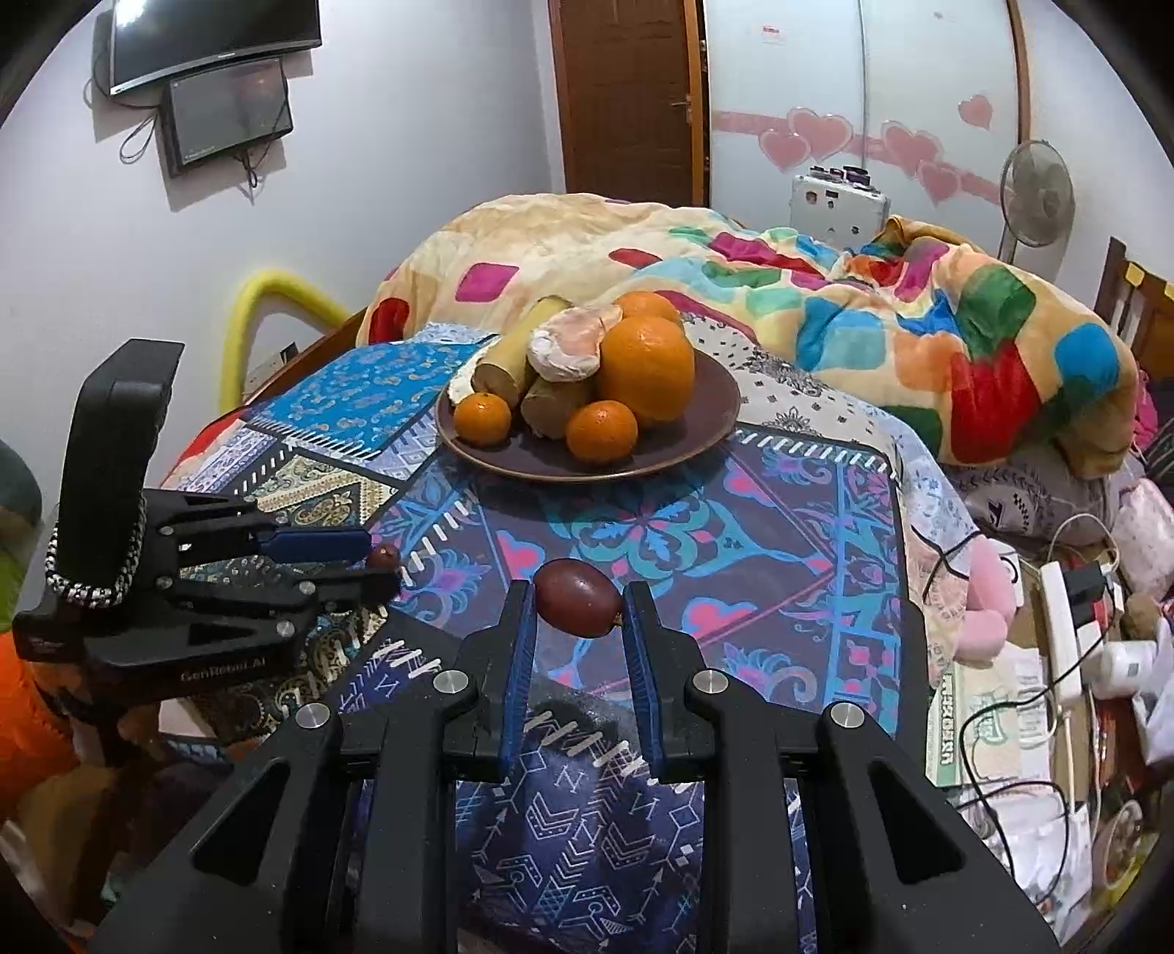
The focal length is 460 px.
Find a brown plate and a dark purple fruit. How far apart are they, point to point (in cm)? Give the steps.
Brown plate: pixel (532, 459), depth ≈ 25.3 cm
Dark purple fruit: pixel (577, 597), depth ≈ 11.4 cm
Offset in the image plane ≈ 5.0 cm
Depth offset = 25.3 - 11.4 = 13.9 cm
Distance = √(offset in the image plane² + depth offset²) = √(5.0² + 13.9²) = 14.8 cm
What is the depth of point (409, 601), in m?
0.195
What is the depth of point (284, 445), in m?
0.311
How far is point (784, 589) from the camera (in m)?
0.184
